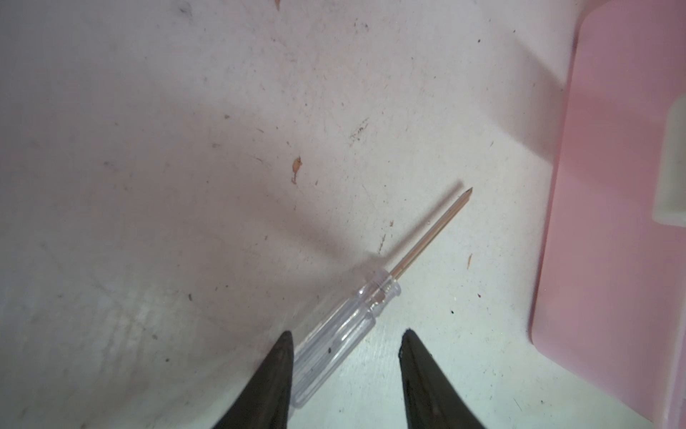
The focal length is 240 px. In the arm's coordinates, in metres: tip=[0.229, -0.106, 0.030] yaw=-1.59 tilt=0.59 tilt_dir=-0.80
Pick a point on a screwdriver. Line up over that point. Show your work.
Screwdriver: at (329, 343)
Going straight down, the gripper lands at: (322, 321)
Error right in the picture ~ 0.003 m
Error up in the picture ~ -0.011 m
Picture right, in the arm's axes = (cos(yaw), sin(yaw)) = (cos(-1.59), sin(-1.59)) = (-0.019, -1.000)
Picture up, in the arm's axes = (-sin(yaw), cos(yaw)) = (1.000, -0.019)
Move = error right * picture right + error up * picture up = 0.003 * (-0.019, -1.000) + (-0.011) * (1.000, -0.019) = (-0.011, -0.003) m
Target = tip + move = (0.229, -0.106) + (-0.011, -0.003) = (0.218, -0.109) m
Length of the move = sqrt((-0.011)**2 + (-0.003)**2) = 0.011 m
Lined up already (within 0.02 m)? 0.011 < 0.02, so yes
